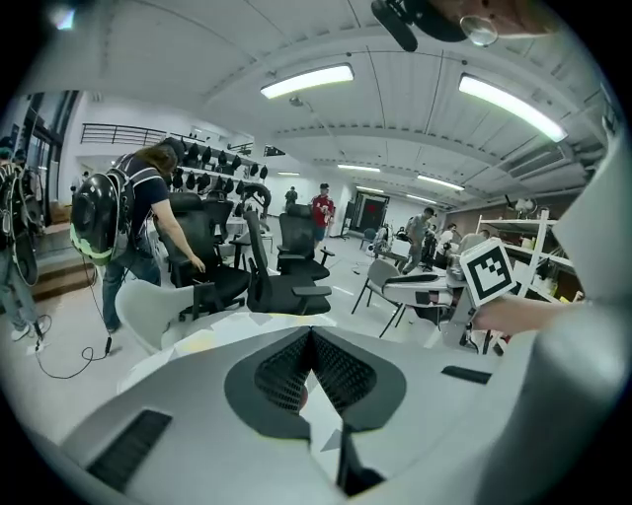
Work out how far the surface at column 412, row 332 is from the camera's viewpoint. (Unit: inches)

59.3 in

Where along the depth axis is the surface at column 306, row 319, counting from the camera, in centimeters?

50.8 cm

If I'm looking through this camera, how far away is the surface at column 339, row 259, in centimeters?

369.0 cm

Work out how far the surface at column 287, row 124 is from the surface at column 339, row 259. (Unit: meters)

3.419 m

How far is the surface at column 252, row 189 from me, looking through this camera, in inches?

29.1 in

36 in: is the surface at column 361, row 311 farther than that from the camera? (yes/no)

yes

